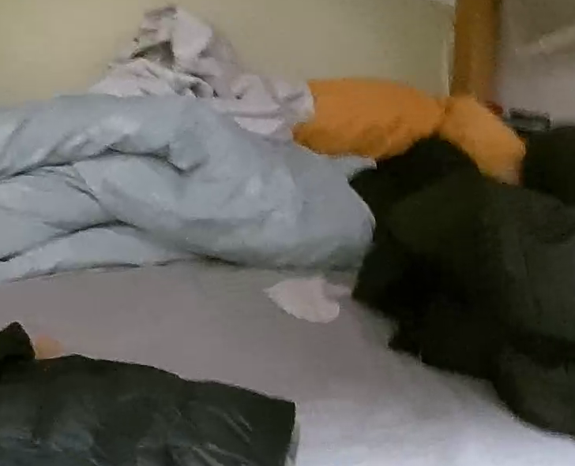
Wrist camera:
Operator: What is the distance between the orange pillow at (409, 125) and the surface at (41, 102), measured point to point? Tell me briefly.
Robot: The distance is about 0.605 meters.
Operator: How far off is the orange pillow at (409, 125) from whoever took this picture? Tell me briefly.
Robot: The camera is 0.858 meters from the orange pillow at (409, 125).
Operator: Compute the depth of the surface at (41, 102) in camera coordinates. Tell me briefly.
Robot: The depth is 0.608 meters.
Operator: Not the pixel distance, the real one: how far is the surface at (317, 309) from the surface at (500, 202)? Tell me briefly.
Robot: It comes to 0.276 meters.
Operator: Is the surface at (500, 202) out past 0.19 meters from the camera? True or false?
Robot: True
Operator: Estimate how far the surface at (249, 149) lies from the surface at (264, 298) in the physical scene. Tell me briefly.
Robot: About 0.211 meters apart.
